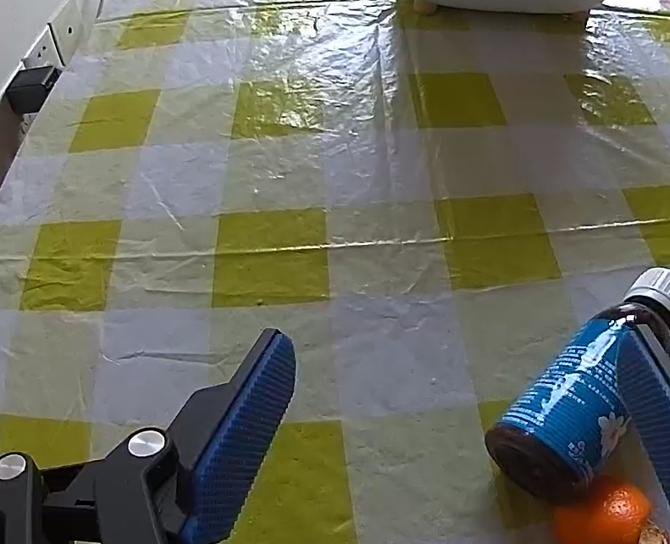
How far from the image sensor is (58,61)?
0.644 metres

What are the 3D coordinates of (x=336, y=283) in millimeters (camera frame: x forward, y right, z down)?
(246, 1, 5)

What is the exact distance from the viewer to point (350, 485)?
0.196 meters

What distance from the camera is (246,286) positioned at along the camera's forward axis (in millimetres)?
247

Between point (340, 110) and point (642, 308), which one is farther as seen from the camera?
point (340, 110)

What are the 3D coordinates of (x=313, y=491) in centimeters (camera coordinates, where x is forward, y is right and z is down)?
(19.6, -1.2, 8.7)

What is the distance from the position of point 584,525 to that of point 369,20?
361 millimetres

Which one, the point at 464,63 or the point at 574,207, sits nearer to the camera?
the point at 574,207

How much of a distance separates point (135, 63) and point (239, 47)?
8.2 cm

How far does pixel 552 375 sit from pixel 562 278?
79mm

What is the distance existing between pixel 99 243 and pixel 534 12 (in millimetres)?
358

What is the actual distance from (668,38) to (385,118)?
11.32 inches

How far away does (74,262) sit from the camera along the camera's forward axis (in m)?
0.259

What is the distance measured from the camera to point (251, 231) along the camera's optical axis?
0.265 m

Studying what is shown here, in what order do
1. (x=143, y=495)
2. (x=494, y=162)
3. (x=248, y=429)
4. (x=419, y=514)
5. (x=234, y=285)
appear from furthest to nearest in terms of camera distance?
(x=494, y=162)
(x=234, y=285)
(x=419, y=514)
(x=248, y=429)
(x=143, y=495)

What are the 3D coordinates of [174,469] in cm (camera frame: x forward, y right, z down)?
(8.3, -2.9, 3.4)

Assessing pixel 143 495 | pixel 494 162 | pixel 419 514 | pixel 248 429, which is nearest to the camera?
pixel 143 495

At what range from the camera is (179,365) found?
0.228 metres

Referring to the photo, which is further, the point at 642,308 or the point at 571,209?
the point at 571,209

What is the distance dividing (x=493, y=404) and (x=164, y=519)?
166mm

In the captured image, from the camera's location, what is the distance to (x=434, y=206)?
268mm

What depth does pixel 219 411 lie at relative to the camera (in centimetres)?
9.6

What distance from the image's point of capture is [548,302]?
0.233 metres
